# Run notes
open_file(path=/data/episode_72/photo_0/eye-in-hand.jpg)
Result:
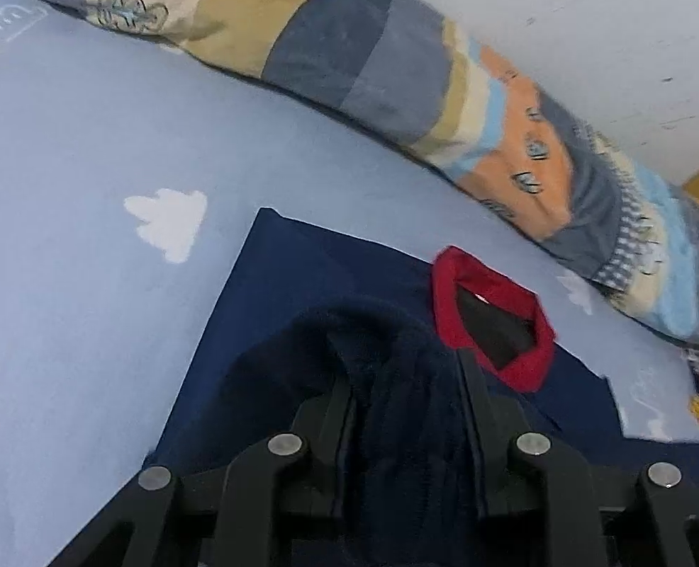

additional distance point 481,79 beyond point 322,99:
7.9 centimetres
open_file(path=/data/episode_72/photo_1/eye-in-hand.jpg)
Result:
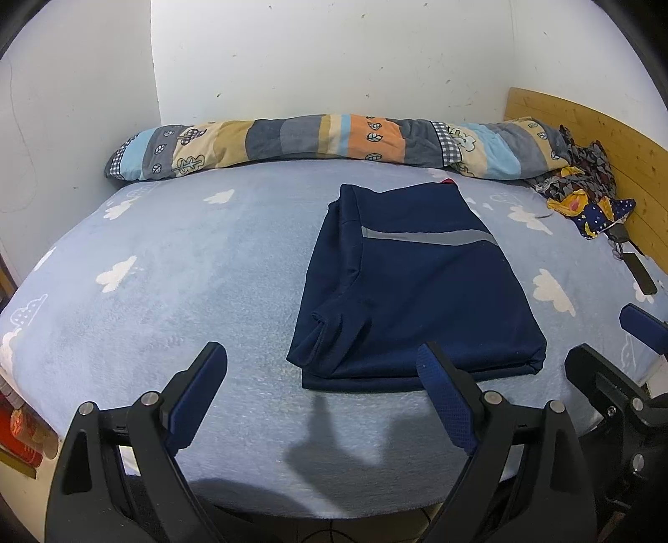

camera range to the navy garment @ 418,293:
24.8 centimetres
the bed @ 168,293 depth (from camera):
29.8 centimetres
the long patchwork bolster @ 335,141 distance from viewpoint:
67.5 centimetres
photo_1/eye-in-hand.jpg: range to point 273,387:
20.6 centimetres
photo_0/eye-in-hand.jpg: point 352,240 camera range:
44.9 centimetres
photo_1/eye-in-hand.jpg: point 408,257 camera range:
27.9 centimetres
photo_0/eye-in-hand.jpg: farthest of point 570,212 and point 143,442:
point 570,212
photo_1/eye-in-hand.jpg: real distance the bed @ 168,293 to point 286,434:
24.0 centimetres
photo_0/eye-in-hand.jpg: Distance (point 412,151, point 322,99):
13.7 centimetres
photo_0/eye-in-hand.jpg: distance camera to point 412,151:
54.5 centimetres
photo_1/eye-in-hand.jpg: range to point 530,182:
63.1 centimetres
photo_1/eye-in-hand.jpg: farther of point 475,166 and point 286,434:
point 475,166
